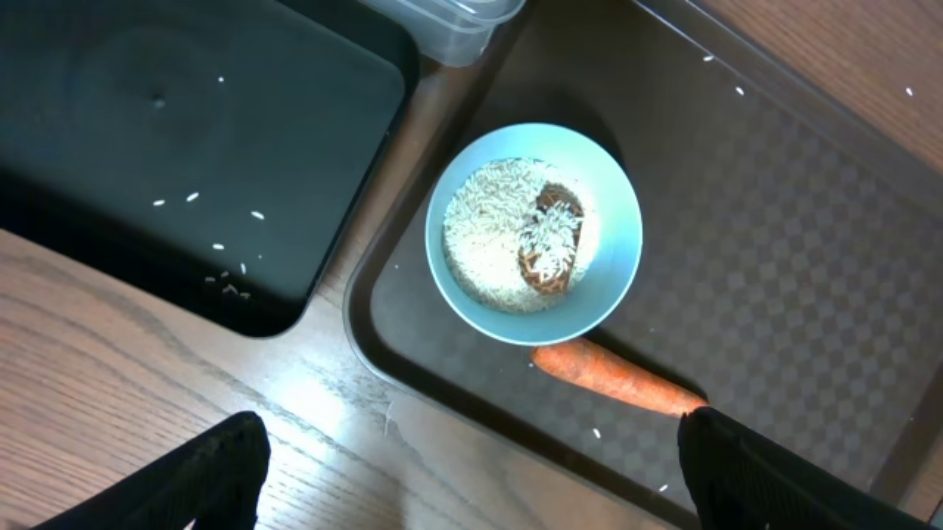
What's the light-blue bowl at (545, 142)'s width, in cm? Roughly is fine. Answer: I'd estimate 12 centimeters.
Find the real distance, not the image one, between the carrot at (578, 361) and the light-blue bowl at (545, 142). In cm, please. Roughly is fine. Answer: 13 centimeters
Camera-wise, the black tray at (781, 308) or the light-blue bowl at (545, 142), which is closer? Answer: The light-blue bowl is closest.
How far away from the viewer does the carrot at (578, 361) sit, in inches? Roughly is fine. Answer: That's 11 inches.
